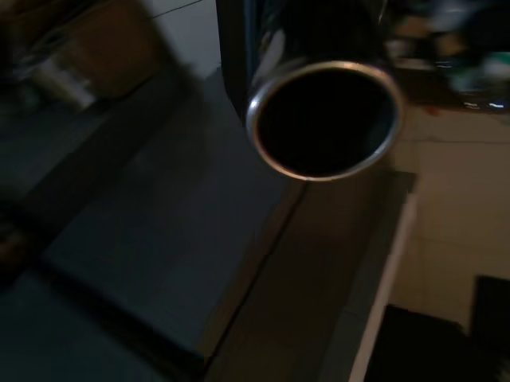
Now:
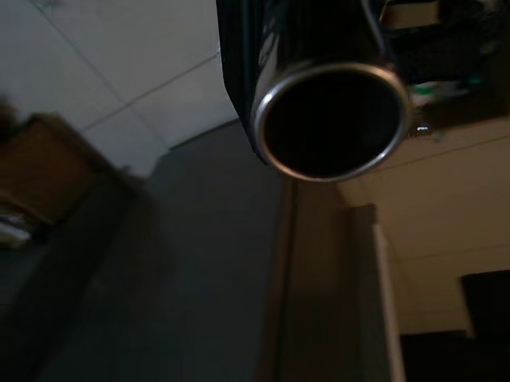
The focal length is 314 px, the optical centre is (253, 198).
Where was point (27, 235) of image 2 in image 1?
[90, 103]
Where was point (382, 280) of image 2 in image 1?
[394, 246]
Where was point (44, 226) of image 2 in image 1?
[105, 99]
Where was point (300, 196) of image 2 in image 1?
hidden
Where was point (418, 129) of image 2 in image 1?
[491, 105]
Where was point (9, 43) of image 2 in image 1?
out of view
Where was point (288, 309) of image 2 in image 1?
[289, 231]
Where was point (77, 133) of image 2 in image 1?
[152, 16]
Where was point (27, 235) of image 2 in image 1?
[90, 102]
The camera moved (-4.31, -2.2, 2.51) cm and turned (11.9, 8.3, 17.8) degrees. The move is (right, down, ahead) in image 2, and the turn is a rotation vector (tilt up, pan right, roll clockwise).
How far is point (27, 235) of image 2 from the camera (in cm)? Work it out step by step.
Same point in image 1: (90, 103)
Lens distortion: small
Without the rotation = (90, 103) rotated by (-11.9, -8.3, -17.8) degrees = (19, 229)
Shift in x = 19 − 27 = -8 px, too small to triangulate
Estimated depth ≈ 101.7 cm
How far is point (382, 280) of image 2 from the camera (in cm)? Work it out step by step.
Same point in image 1: (394, 246)
Lens distortion: small
Without the rotation = (394, 246) rotated by (-11.9, -8.3, -17.8) degrees = (365, 271)
Shift in x = 365 − 382 = -17 px
Pixels from centre = 365 − 253 = 112 px
Depth = (focal length × move right − pixels from centre × move ahead) / shift = (314 × (-4.31) − 112 × 2.51) / (-17) = (-1353.34 − 281.12) / (-17) = -1634.46 / (-17) = 96.1 cm
